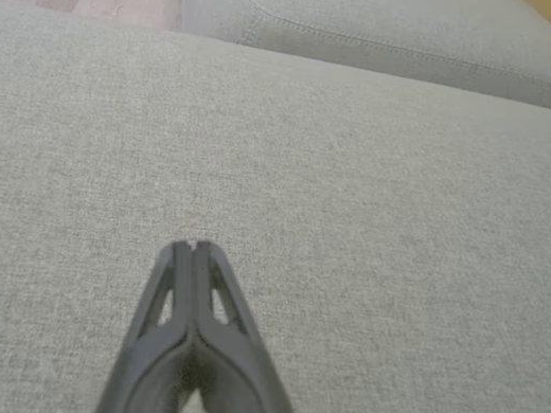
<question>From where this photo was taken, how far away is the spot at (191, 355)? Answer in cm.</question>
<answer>7.6 cm.</answer>
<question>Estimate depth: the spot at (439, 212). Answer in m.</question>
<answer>0.285 m.</answer>
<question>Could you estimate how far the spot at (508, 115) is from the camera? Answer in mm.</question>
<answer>436 mm.</answer>
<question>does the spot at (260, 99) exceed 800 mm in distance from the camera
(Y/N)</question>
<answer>N.</answer>
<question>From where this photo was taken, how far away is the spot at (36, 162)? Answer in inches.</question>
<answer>8.8 in.</answer>
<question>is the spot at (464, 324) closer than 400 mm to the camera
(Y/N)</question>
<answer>Y.</answer>
